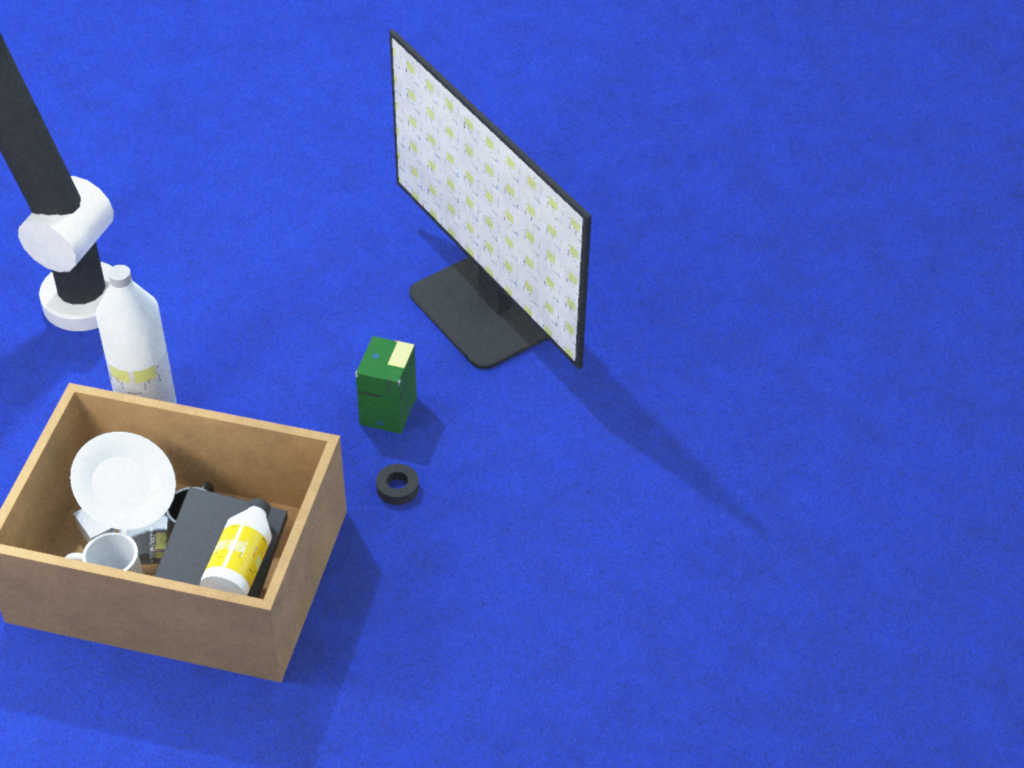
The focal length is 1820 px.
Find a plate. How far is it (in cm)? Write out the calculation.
Location: (123, 480)
Opposite edges: (71, 481), (174, 481)
Apparent span = 174 - 71 = 103 px
Real span ~ 14.1 cm
Distance from the camera = focal length * real span / apparent span = 1820 * 14.1 / 103 = 249.1 cm
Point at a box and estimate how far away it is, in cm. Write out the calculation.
Location: (386, 384)
Opposite edges: (376, 428), (395, 341)
Apparent span = sqrt((395 - 376)**2 + (428 - 341)**2) = 89 px
Real span ~ 13.9 cm
Distance from the camera = focal length * real span / apparent span = 1820 * 13.9 / 89 = 284.2 cm
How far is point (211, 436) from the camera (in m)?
2.571
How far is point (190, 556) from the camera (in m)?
2.451
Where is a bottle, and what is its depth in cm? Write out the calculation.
Location: (134, 339)
Opposite edges: (102, 343), (162, 331)
Apparent span = sqrt((162 - 102)**2 + (343 - 331)**2) = 61 px
Real span ~ 8.5 cm
Distance from the camera = focal length * real span / apparent span = 1820 * 8.5 / 61 = 253.6 cm
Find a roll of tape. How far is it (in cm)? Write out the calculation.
Location: (400, 493)
Opposite edges: (376, 484), (418, 484)
Apparent span = 418 - 376 = 42 px
Real span ~ 6.1 cm
Distance from the camera = focal length * real span / apparent span = 1820 * 6.1 / 42 = 264.3 cm
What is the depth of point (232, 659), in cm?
244.0
